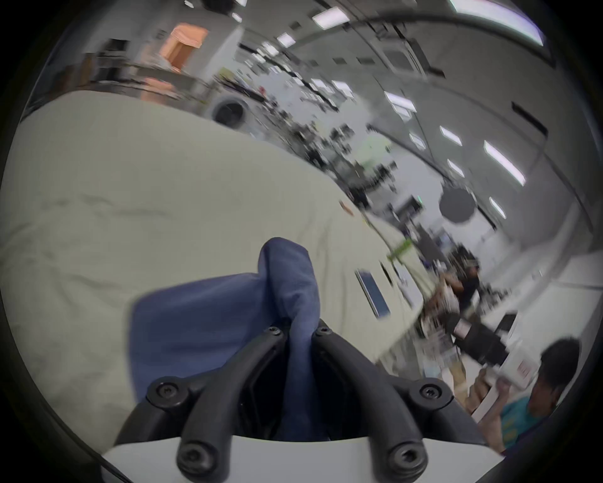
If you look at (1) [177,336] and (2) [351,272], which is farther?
(2) [351,272]

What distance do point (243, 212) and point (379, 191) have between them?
16.050 feet

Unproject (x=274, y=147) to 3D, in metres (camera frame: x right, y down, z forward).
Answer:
(-0.176, -0.596, 1.014)

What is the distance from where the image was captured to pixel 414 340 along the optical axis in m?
1.615

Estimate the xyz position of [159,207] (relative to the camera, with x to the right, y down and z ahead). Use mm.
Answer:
(-245, -60, 238)

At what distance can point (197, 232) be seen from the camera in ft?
0.864

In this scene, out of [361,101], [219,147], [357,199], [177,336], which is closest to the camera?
[177,336]

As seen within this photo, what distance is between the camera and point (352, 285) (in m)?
0.436

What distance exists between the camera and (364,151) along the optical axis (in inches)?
201.01

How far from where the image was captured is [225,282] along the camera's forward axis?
21.5 centimetres

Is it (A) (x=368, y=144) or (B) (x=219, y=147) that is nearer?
(B) (x=219, y=147)

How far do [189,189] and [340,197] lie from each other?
920 millimetres

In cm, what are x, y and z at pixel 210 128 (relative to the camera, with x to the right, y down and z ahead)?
(-41.9, -52.0, 64.3)

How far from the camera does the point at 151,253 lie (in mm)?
187

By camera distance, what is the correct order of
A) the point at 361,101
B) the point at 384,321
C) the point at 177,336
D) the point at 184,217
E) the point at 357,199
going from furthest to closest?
the point at 361,101
the point at 357,199
the point at 384,321
the point at 184,217
the point at 177,336

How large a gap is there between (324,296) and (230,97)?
2071 mm

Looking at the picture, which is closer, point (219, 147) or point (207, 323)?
point (207, 323)

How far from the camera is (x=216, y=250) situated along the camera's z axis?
26.6 cm

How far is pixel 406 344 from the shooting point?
1.500 m

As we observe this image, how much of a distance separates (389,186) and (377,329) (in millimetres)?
4879

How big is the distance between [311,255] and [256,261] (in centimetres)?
15.3

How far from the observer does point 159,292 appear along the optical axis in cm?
16.1

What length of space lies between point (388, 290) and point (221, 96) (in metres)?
2.160
